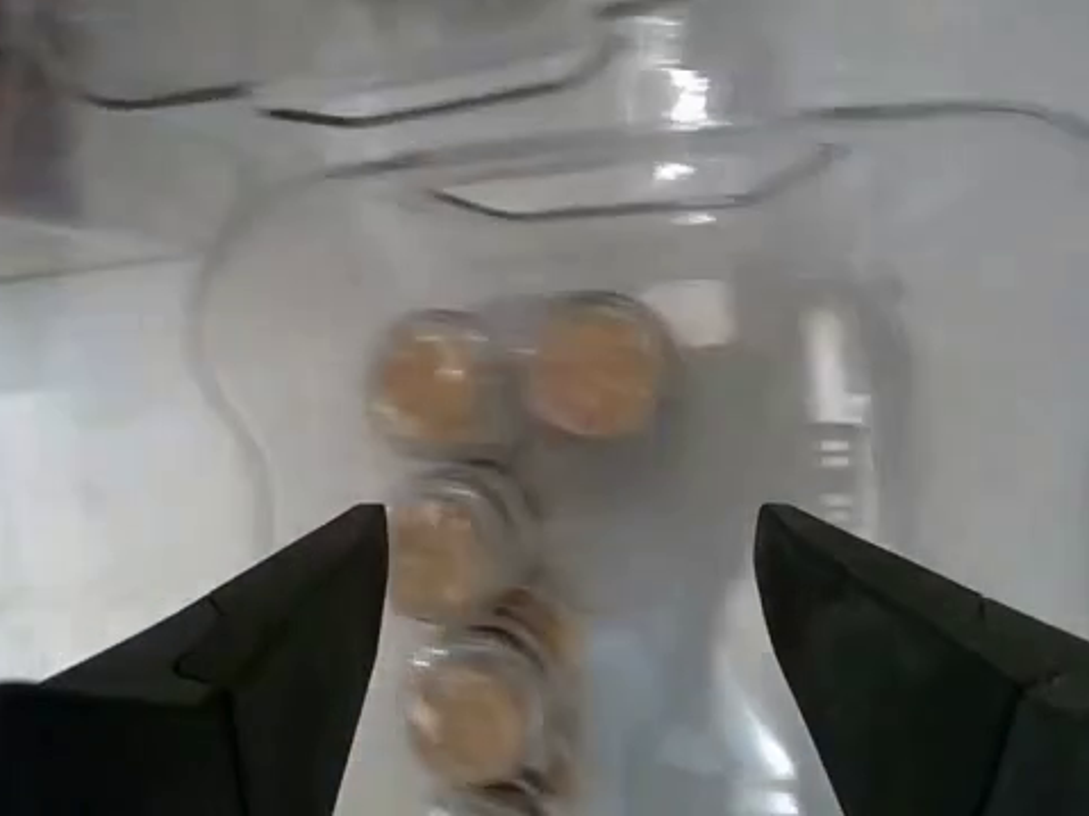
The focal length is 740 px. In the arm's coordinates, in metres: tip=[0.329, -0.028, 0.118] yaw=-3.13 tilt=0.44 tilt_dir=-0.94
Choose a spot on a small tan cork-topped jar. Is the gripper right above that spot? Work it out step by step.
Small tan cork-topped jar: pixel (601, 364)
Spot straight below the gripper: (653, 475)
Offset right in the picture ≈ -0.009 m
Offset up in the picture ≈ 0.032 m
Picture right, in the arm's axes = (cos(yaw), sin(yaw)) = (cos(-3.13), sin(-3.13)) = (-1.000, -0.012)
Picture up, in the arm's axes = (-sin(yaw), cos(yaw)) = (0.012, -1.000)
Move = offset right · picture right + offset up · picture up = -0.009 · (-1.000, -0.012) + 0.032 · (0.012, -1.000) = (0.009, -0.032) m
New position = tip + move = (0.329, -0.028) + (0.009, -0.032) = (0.338, -0.060) m
Length of the move = √(0.009² + (-0.032)²) = 0.033 m
Lined up (within 0.02 m)? 0.033 ≥ 0.02, so no
